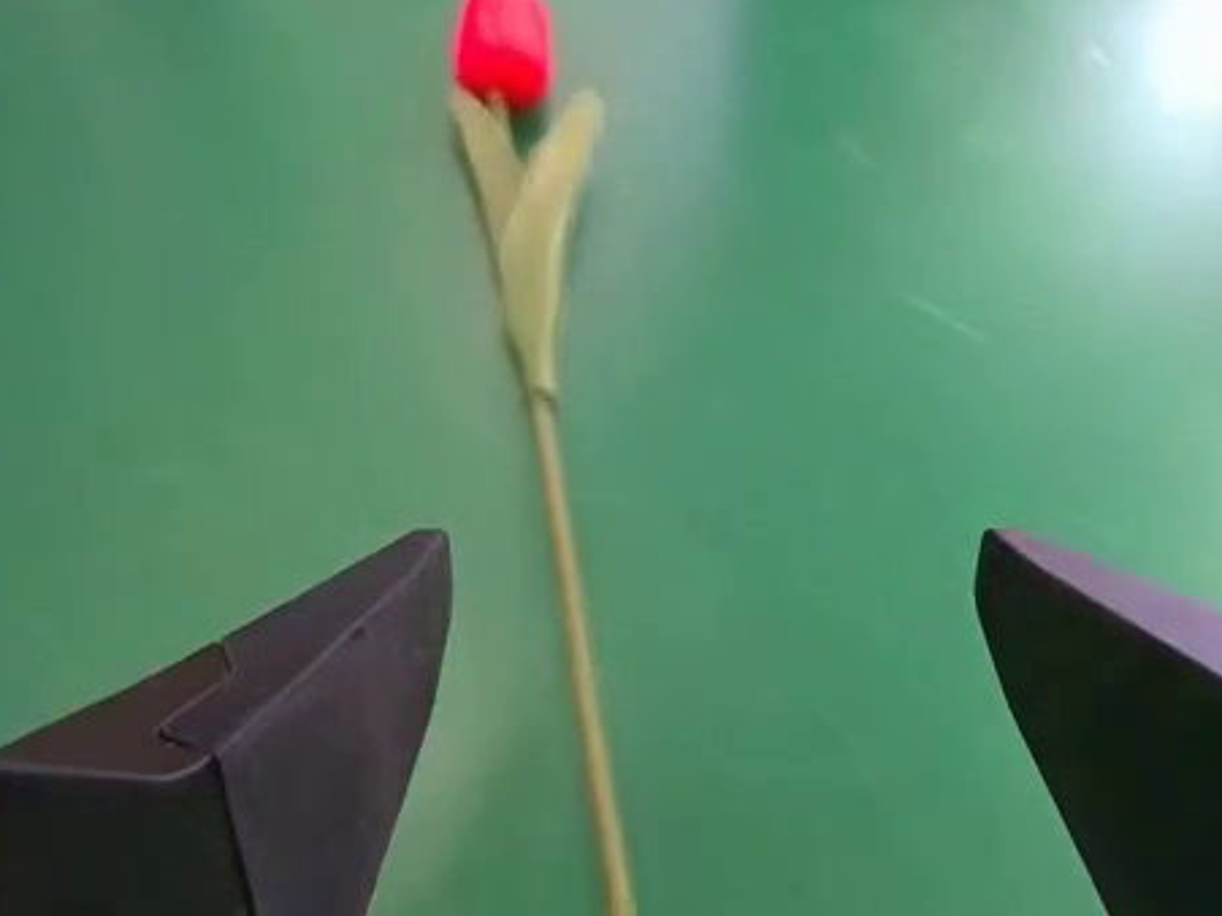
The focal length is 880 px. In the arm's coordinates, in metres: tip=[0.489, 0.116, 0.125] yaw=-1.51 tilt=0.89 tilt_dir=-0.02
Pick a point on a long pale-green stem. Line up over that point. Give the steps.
Long pale-green stem: pixel (562, 510)
Going straight down, the gripper lands at: (647, 750)
Offset right in the picture ≈ -0.024 m
Offset up in the picture ≈ 0.060 m
Picture right, in the arm's axes = (cos(yaw), sin(yaw)) = (cos(-1.51), sin(-1.51)) = (0.061, -0.998)
Picture up, in the arm's axes = (-sin(yaw), cos(yaw)) = (0.998, 0.061)
Move = offset right * picture right + offset up * picture up = -0.024 * (0.061, -0.998) + 0.060 * (0.998, 0.061) = (0.058, 0.028) m
New position = tip + move = (0.489, 0.116) + (0.058, 0.028) = (0.547, 0.144) m
Distance to move = sqrt(0.058^2 + 0.028^2) = 0.064 m
Lined up already (within 0.02 m)? 0.064 >= 0.02, so no
